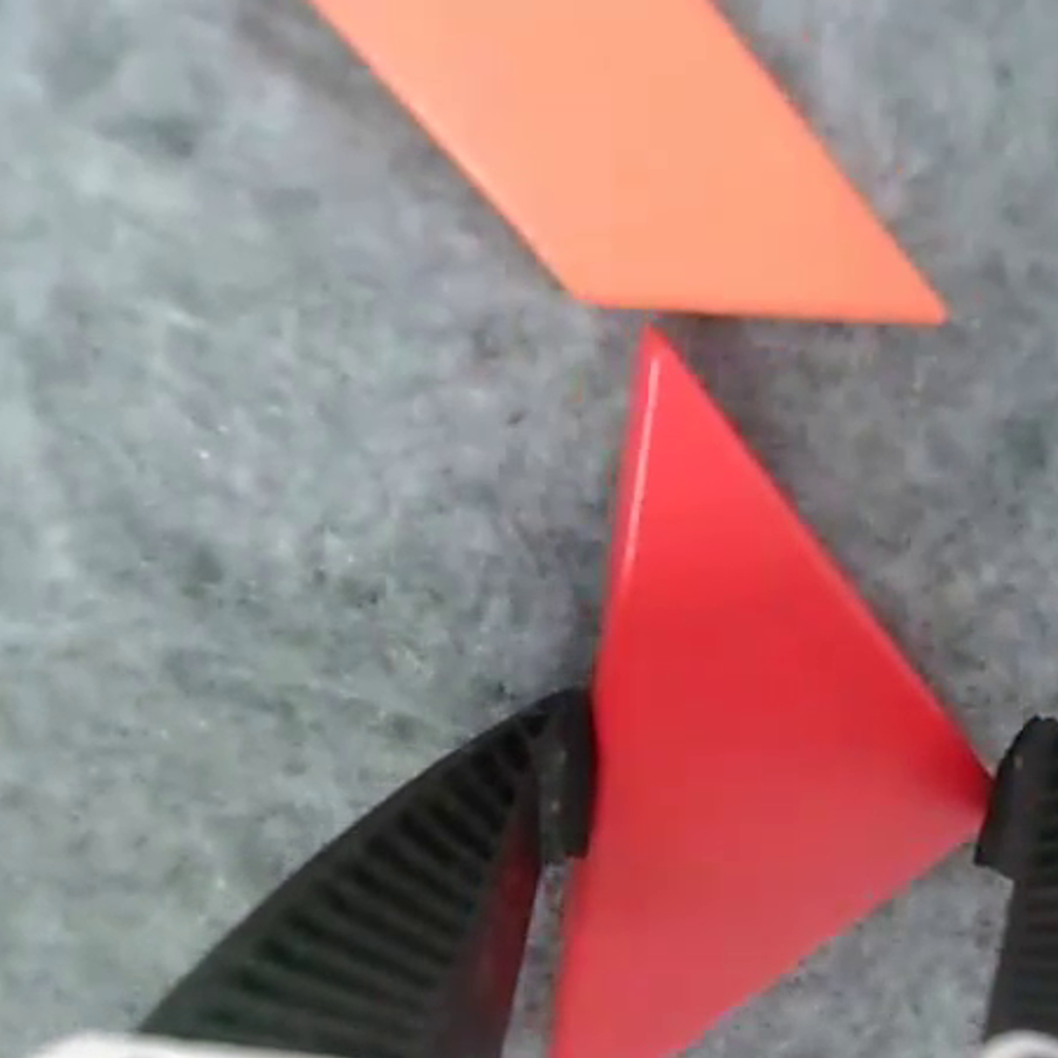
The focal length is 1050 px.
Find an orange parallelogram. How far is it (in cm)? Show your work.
Pixel: (637, 153)
Edge pixels: (530, 247), (748, 51)
Size in the image = sqrt((748 - 530)**2 + (247 - 51)**2) = 293 px
Actual size ~ 2.5 cm
Distance = focal length * actual size / size in the image = 1050 * 2.5 / 293 = 9.0 cm
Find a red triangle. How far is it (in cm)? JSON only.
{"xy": [743, 705], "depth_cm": 11.2}
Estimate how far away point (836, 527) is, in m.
0.12
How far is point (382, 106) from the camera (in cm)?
9.8
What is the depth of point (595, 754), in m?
0.11
